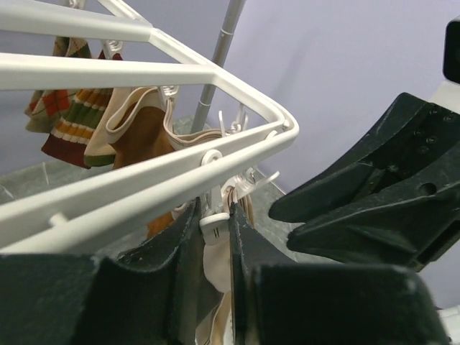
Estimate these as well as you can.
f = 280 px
How far must the arm move sideways so the gripper is aligned with the orange-brown garment at (140,140)?
Answer: left: 9.2 centimeters
What's the distance from my viewpoint to the orange-brown garment at (140,140)?
Answer: 30.4 centimeters
How far would the fingers have to move in a straight line to touch the small white clip at (214,221)?
Answer: 1.6 centimeters
